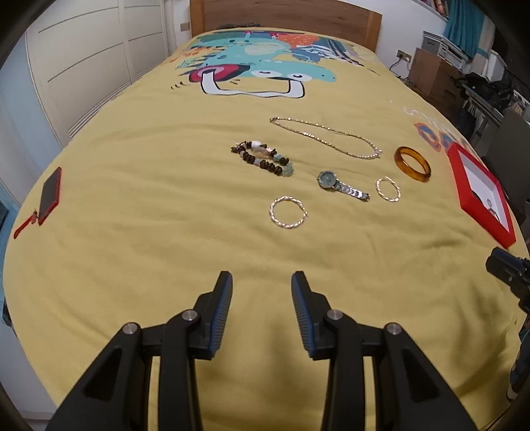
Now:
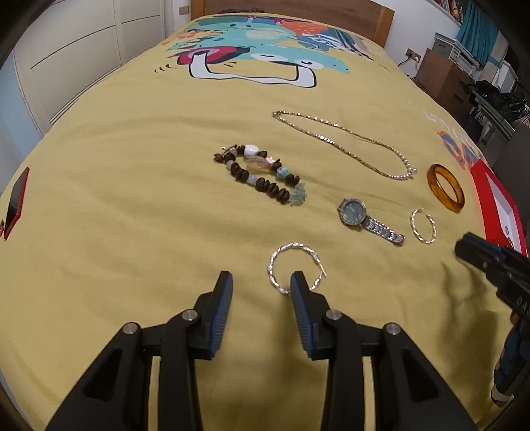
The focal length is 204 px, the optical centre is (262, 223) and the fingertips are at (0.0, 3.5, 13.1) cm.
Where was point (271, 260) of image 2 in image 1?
[271, 207]
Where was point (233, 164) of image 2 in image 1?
[244, 153]
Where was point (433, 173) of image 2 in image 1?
[398, 153]
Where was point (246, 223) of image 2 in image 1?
[254, 186]
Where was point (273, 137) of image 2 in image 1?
[270, 135]
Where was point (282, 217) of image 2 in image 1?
[277, 182]
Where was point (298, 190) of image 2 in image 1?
[288, 167]
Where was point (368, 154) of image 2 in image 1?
[341, 143]
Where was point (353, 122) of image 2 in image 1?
[332, 121]
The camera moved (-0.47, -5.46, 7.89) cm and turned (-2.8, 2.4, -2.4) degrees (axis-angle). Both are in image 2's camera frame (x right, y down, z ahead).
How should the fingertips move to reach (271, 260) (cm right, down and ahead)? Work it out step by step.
Same point in image 1: (271, 207)
Lens distortion: small
Without the rotation = (271, 207) rotated by (2.8, -2.4, 2.4) degrees = (263, 197)
Disparity in y = 197 − 260 = -63 px
Pixels from centre = 197 − 223 = -26 px
Depth = (focal length × move down − pixels from centre × move ahead) ÷ disparity = (204 × (-5.46) − (-26) × 7.89) ÷ (-63) = (-1113.84 − (-205.14)) ÷ (-63) = -908.7 ÷ (-63) = 14.4 cm
Right of the camera = (x − centre x) × depth ÷ focal length = (271 − 262) × 14.4 ÷ 204 = 0.6 cm
Down from the camera = (y − centre y) × depth ÷ focal length = (260 − 223) × 14.4 ÷ 204 = 2.6 cm
Offset = (right, down, depth) − fingertips = (0.6, 2.6, 14.4) − (0.0, 3.5, 13.1) = (0.6, -0.9, 1.3) cm
Is that point where the fingertips would close? no
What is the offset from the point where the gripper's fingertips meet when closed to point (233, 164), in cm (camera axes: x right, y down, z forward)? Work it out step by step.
Same point in image 1: (244, 153)
Lens distortion: too large to triangulate
Depth ≈ 16.6 cm
Right of the camera = (x − centre x) × depth ÷ focal length = (233 − 262) × 16.6 ÷ 204 = -2.4 cm
Down from the camera = (y − centre y) × depth ÷ focal length = (164 − 223) × 16.6 ÷ 204 = -4.8 cm
Offset = (right, down, depth) − fingertips = (-2.4, -4.8, 16.6) − (0.0, 3.5, 13.1) = (-2.4, -8.3, 3.5) cm
Is that point where the fingertips would close? no
